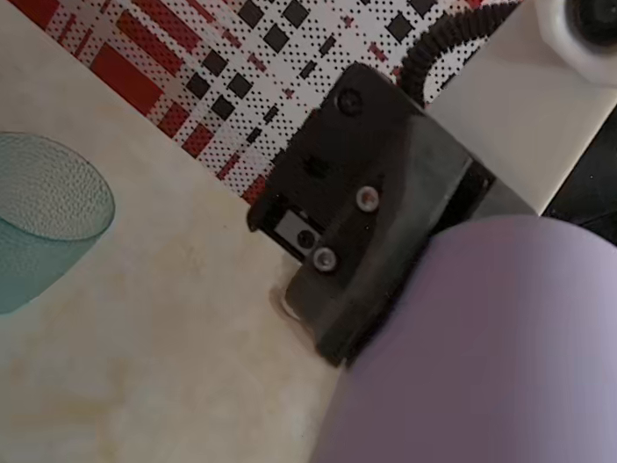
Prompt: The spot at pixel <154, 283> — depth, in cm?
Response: 55.9 cm from the camera.

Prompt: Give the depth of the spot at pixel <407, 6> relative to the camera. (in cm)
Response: It's roughly 60.8 cm from the lens.

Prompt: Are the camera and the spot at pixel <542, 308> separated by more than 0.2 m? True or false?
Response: false

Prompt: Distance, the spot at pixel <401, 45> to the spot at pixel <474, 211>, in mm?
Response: Straight line: 501 mm.

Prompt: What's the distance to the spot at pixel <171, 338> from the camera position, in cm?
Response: 53.5 cm from the camera.

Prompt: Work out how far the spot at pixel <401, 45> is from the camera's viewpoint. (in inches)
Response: 24.8 in, roughly.

